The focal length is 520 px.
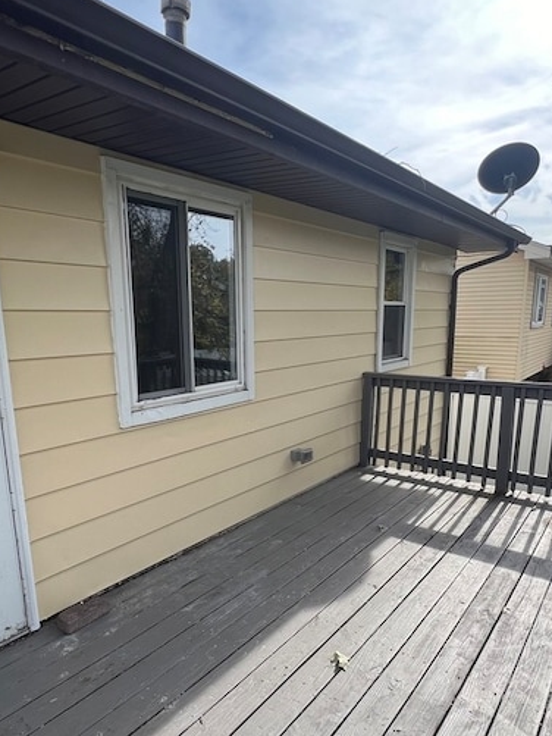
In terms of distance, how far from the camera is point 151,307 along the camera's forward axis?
286 cm

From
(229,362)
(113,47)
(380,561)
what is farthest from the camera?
(229,362)

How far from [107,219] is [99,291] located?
35cm

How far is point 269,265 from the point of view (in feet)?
12.1

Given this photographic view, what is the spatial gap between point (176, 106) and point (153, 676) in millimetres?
2222

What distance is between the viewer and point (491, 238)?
5.43 metres

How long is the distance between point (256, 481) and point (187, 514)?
68cm

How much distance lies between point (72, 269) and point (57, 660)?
171 centimetres

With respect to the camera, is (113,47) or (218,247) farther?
(218,247)

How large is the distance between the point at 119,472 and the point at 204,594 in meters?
0.77

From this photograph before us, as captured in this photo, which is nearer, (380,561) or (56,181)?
(56,181)

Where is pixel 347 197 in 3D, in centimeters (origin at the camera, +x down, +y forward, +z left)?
(-111, 364, -47)

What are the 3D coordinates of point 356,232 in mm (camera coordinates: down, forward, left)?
(-1120, 4611, -676)

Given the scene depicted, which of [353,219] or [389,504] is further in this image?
[353,219]

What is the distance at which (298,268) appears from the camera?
3972 millimetres

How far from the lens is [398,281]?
5467 millimetres

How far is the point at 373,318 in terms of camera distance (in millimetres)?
4993

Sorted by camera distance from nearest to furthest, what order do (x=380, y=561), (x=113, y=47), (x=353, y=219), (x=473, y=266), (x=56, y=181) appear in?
(x=113, y=47) → (x=56, y=181) → (x=380, y=561) → (x=353, y=219) → (x=473, y=266)

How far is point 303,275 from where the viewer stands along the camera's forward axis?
4.02m

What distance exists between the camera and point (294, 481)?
4050 millimetres

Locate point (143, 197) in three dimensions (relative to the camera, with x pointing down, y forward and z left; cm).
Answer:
(-87, 282, 69)

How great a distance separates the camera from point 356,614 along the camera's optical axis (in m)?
2.39

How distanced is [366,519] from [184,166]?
8.10 feet
